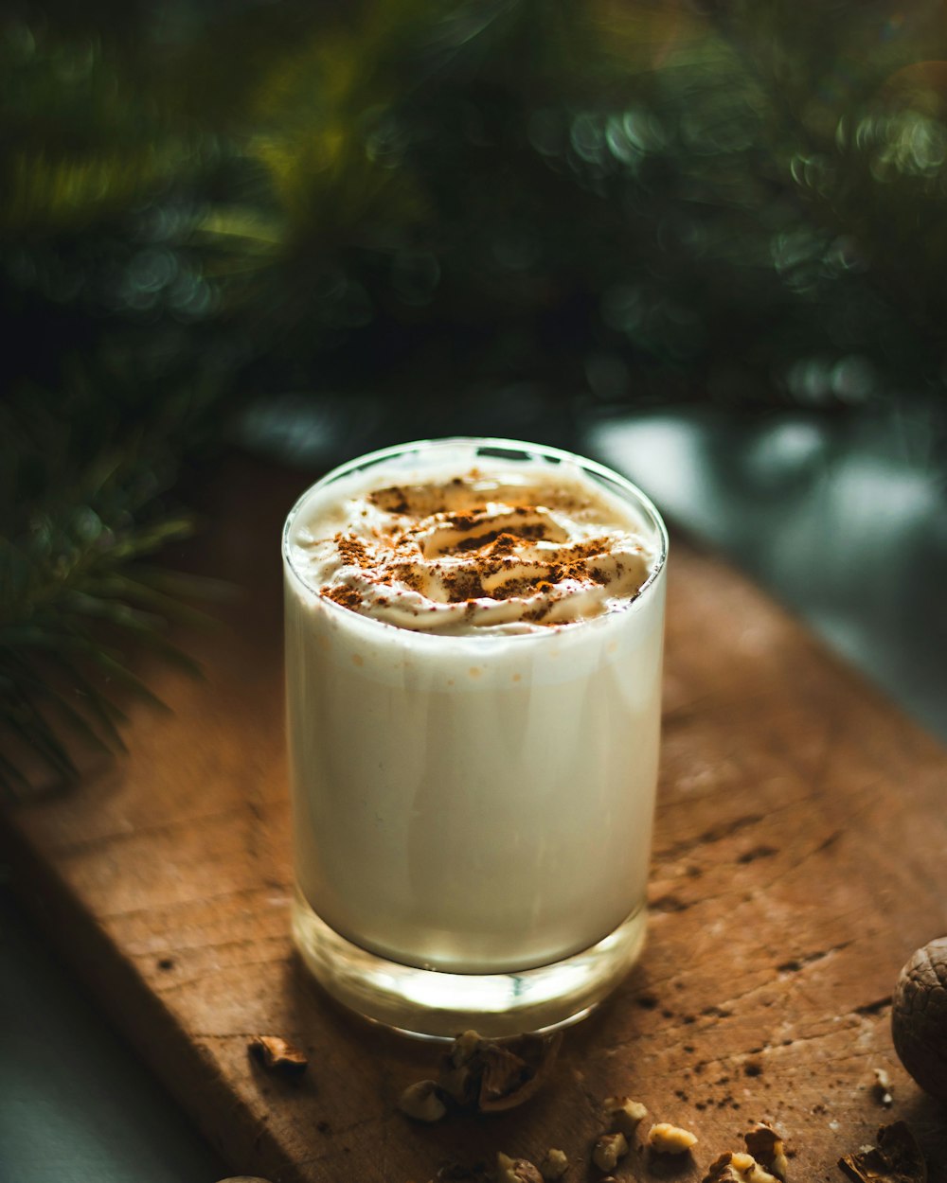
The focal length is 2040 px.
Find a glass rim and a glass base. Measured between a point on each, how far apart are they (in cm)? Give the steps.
Glass rim: at (477, 443), depth ≈ 45.3 cm
Glass base: at (465, 990), depth ≈ 42.7 cm
Difference in the image plane ≈ 11.7 cm
Depth difference = 45.3 - 42.7 = 2.6 cm
Straight-line distance = √(difference in the image plane² + depth difference²) = √(11.7² + 2.6²) = 12.0 cm
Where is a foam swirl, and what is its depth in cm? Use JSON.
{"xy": [477, 554], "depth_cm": 41.4}
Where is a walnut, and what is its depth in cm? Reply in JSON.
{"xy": [497, 1069], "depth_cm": 40.9}
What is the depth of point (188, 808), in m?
0.481
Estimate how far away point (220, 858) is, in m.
0.470
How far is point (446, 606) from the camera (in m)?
0.395
